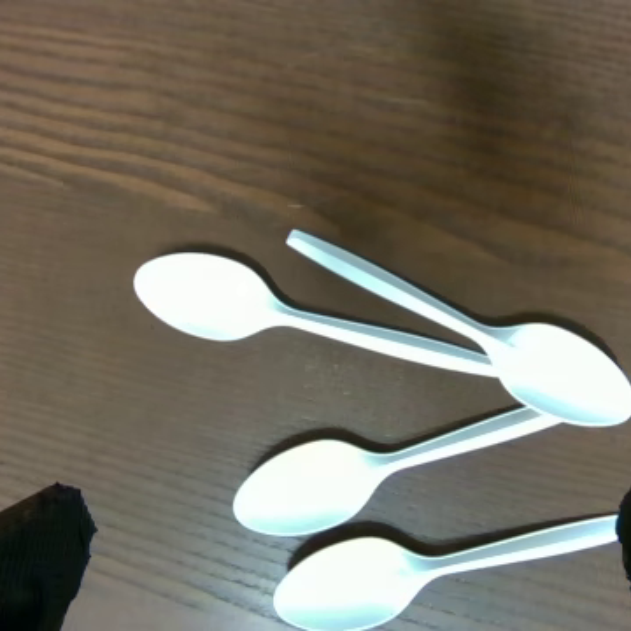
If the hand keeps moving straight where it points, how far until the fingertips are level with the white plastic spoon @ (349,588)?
9.9 centimetres
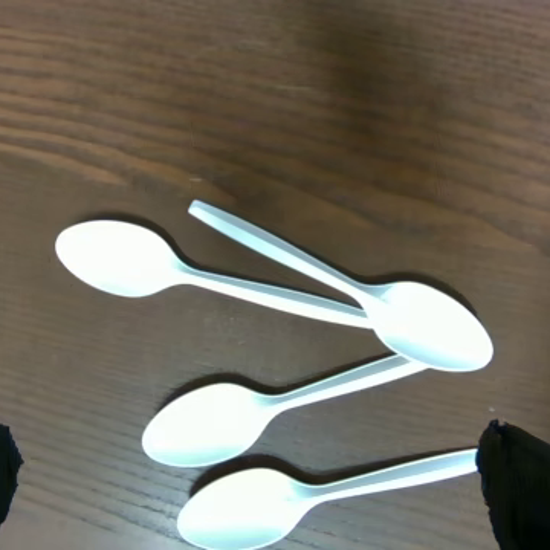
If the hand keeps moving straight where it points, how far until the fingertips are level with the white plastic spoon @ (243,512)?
9.9 centimetres
